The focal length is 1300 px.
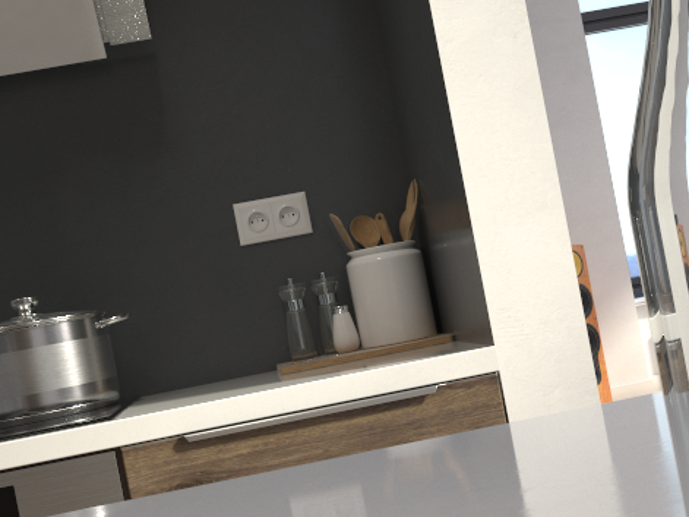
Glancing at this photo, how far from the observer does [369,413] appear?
6.58 feet

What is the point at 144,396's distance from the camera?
8.44 feet

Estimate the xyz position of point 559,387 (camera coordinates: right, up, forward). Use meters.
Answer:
(0.34, -0.20, 2.03)

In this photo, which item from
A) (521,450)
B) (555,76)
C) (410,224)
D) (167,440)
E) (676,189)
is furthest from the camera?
(555,76)

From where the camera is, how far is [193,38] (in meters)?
2.61

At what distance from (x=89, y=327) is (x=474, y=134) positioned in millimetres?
790

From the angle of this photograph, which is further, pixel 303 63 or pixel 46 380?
pixel 303 63

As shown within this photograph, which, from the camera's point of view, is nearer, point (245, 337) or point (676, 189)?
point (676, 189)

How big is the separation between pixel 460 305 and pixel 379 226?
0.38 m

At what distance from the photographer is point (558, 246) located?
2.04 m

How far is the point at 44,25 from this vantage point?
2.46m

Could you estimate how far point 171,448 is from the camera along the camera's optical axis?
198 cm

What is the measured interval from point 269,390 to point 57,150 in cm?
85

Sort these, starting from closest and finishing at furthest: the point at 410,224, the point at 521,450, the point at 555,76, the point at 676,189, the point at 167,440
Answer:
the point at 676,189, the point at 521,450, the point at 167,440, the point at 410,224, the point at 555,76

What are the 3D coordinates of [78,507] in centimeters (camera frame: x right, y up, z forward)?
(-40, -38, 197)

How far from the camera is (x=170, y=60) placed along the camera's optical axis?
2.61 metres

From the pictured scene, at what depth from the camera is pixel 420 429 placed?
2.01 meters

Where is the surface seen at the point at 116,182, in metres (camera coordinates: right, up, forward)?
(-0.45, 0.15, 2.59)

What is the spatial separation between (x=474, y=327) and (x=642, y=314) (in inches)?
250

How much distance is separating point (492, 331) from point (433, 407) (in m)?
0.15

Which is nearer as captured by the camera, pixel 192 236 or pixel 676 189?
pixel 676 189

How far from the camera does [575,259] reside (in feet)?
24.9

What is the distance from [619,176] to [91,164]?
648cm
